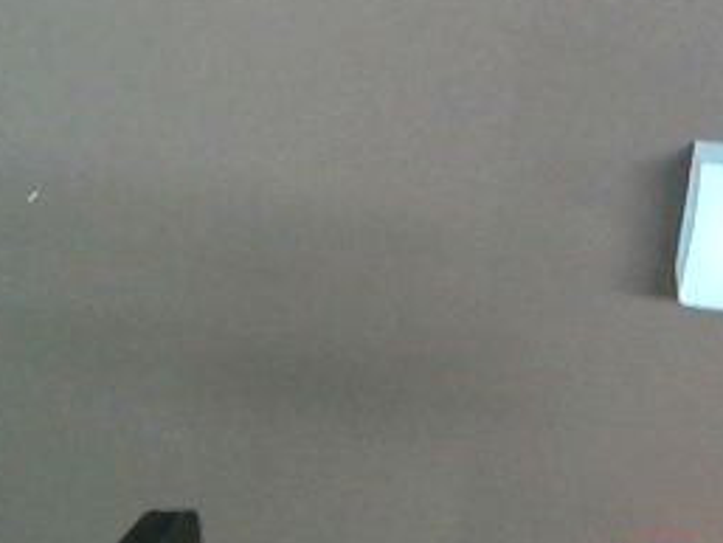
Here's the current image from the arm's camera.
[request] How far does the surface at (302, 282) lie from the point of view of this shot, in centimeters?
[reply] 56.0 centimeters
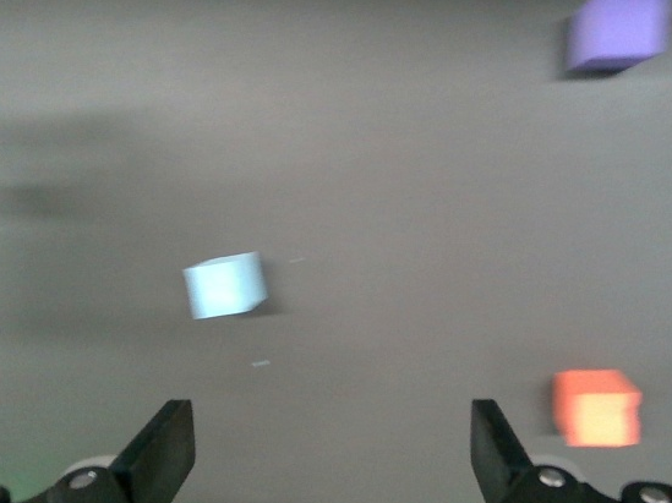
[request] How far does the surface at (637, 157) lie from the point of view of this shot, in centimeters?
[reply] 51.2 centimeters
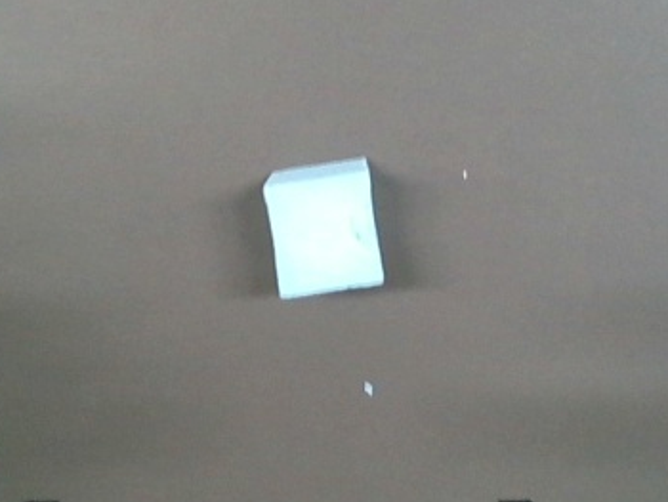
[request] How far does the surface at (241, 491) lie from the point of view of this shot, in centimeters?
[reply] 48.6 centimeters
